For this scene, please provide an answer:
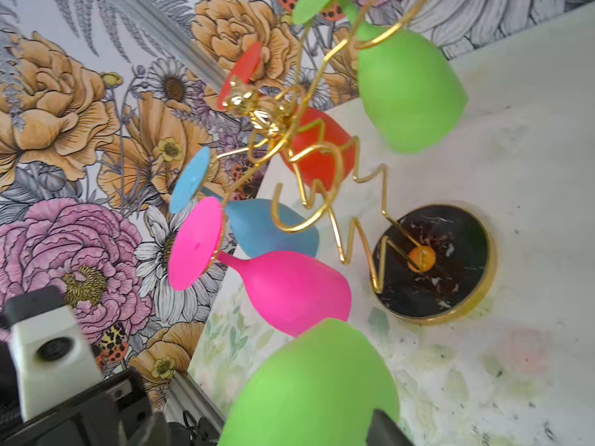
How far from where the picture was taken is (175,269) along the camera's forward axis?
24.0 centimetres

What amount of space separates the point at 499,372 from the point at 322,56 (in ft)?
2.050

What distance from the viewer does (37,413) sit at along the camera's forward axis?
0.176 metres

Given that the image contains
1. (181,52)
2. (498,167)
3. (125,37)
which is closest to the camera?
(498,167)

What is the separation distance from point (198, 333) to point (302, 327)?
65.0 centimetres

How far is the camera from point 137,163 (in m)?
0.718

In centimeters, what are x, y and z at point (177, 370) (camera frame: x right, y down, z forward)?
(-33.2, 38.3, 77.3)

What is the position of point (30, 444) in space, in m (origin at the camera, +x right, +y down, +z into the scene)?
(-0.167, 0.129, 0.160)

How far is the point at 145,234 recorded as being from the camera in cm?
72.8

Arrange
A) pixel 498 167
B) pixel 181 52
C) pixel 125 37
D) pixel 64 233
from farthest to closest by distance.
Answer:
pixel 181 52
pixel 125 37
pixel 64 233
pixel 498 167

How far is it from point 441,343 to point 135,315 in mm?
678

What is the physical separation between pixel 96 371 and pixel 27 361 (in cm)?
5.1

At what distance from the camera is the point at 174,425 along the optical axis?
0.479 metres

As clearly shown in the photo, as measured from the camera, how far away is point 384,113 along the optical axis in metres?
0.317

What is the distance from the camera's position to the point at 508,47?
0.506 m

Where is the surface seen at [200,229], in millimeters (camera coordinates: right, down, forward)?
(-78, 6, 236)

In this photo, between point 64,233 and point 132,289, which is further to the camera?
point 132,289

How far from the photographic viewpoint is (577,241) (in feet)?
1.103

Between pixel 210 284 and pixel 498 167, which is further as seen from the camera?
pixel 210 284

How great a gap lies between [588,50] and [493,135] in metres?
0.120

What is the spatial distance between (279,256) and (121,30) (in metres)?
0.725

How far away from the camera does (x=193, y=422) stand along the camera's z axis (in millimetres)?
606
